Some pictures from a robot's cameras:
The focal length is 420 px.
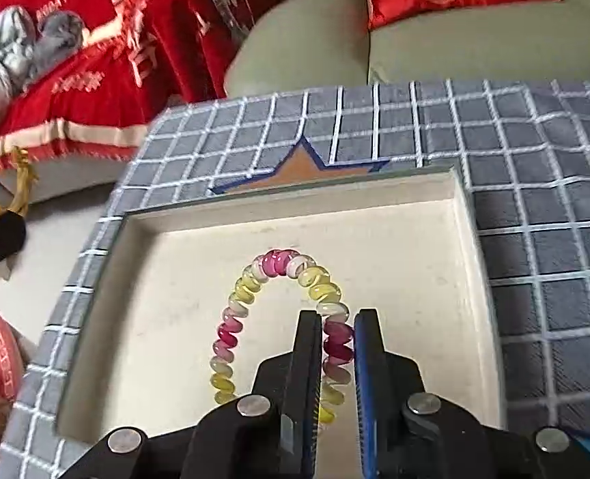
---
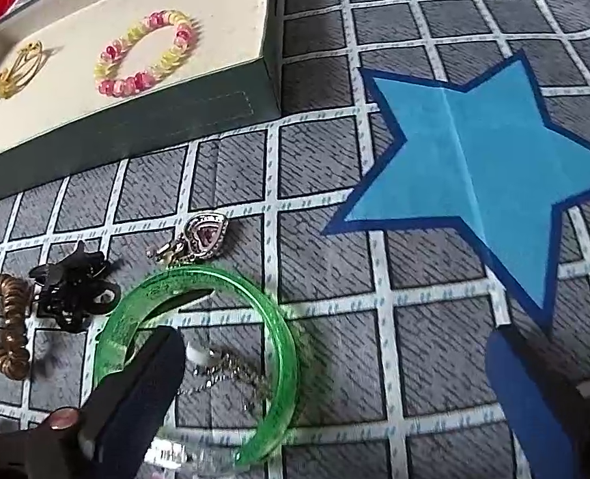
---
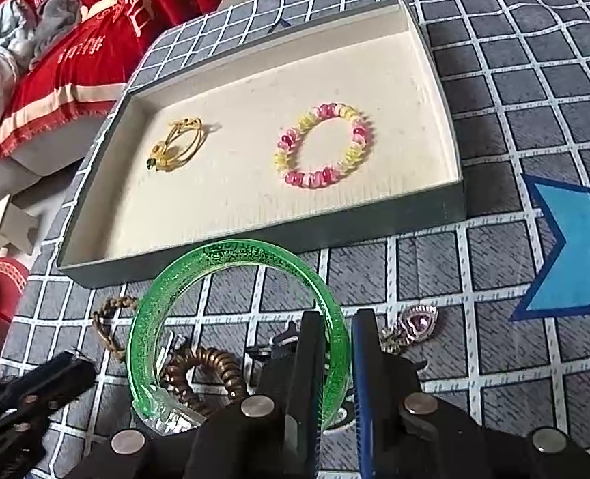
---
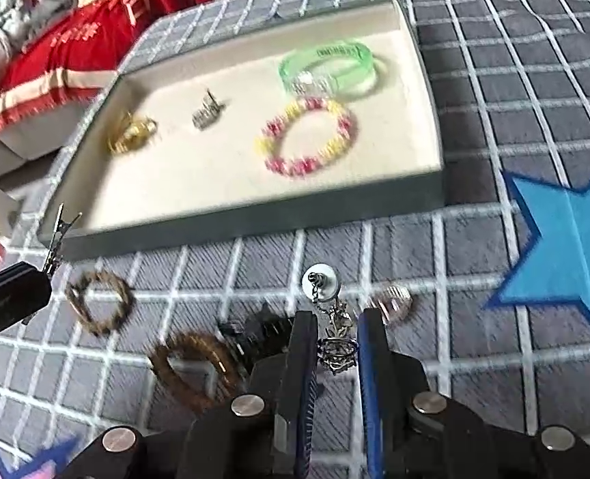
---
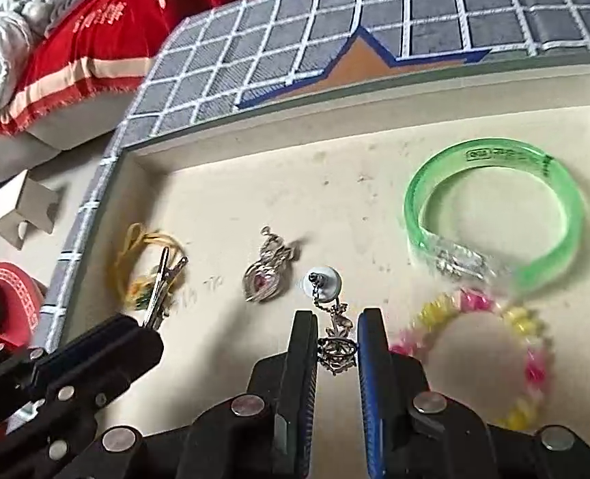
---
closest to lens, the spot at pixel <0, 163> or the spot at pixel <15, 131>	The spot at pixel <15, 131>
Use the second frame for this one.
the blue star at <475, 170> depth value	6.0 inches
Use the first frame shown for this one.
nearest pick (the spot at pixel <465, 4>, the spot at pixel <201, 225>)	The spot at pixel <201, 225>
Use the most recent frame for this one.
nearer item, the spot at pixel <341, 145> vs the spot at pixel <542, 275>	The spot at pixel <542, 275>
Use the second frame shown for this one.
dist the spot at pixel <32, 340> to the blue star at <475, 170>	8.1 inches
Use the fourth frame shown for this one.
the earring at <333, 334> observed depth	5.2 inches
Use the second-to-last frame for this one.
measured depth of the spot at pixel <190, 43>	18.0 inches
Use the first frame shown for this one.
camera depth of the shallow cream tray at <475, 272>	9.8 inches
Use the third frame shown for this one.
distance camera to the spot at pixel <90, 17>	49.3 inches
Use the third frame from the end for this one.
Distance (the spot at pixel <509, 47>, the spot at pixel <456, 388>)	10.1 inches
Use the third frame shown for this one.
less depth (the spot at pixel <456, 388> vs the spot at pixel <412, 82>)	The spot at pixel <456, 388>
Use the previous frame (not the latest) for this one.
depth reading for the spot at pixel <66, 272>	11.8 inches
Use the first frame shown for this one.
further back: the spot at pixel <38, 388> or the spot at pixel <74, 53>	The spot at pixel <74, 53>
